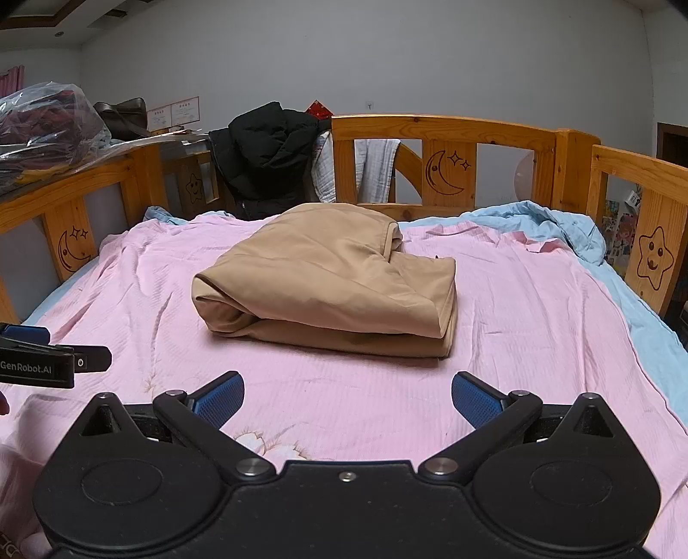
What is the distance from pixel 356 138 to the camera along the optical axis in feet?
2.02

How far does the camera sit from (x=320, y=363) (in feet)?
0.93

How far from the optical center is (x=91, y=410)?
0.205 ft

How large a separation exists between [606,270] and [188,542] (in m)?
0.63

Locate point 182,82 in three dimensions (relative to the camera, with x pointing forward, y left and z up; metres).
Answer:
(1.852, 1.308, 1.667)

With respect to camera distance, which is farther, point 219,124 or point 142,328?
point 219,124

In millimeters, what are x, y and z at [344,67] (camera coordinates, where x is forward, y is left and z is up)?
(1736, 39, 1511)

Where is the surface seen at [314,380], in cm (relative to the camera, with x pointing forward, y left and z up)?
(26.4, 3.0, -7.1)

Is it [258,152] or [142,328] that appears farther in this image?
[258,152]

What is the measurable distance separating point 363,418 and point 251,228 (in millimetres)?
479

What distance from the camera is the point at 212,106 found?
1942 millimetres

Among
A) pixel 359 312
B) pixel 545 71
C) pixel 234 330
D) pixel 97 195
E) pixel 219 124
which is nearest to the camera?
pixel 359 312

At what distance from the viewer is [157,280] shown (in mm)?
440

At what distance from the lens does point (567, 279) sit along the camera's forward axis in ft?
1.36

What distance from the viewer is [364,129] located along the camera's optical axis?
1.978 feet

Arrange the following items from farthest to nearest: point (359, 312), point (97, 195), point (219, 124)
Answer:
point (219, 124), point (97, 195), point (359, 312)

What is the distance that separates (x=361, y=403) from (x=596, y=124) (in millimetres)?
2595

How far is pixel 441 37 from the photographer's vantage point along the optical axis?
5.047 ft

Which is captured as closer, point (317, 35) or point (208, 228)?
point (208, 228)

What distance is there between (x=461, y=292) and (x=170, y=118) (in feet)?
8.79

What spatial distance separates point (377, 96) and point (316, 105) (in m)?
0.41

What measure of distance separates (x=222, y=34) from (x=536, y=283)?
8.484 feet

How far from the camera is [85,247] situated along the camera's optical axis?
521mm
